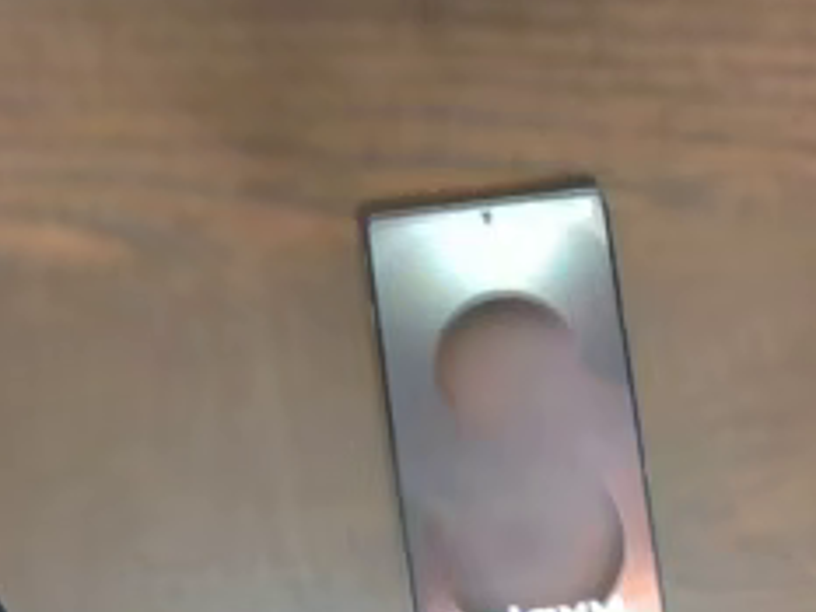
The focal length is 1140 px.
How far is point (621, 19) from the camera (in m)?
0.380
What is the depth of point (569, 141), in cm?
37.3
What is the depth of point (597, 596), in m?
0.349
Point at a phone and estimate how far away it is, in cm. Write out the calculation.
Pixel: (516, 445)
Edges: (395, 485), (642, 454)
Size in pixels = √((642 - 395)² + (485 - 454)²) = 249 px
Physical size ≈ 7.7 cm
Depth = focal length · physical size / size in pixels = 1140 · 7.7 / 249 = 35.3 cm
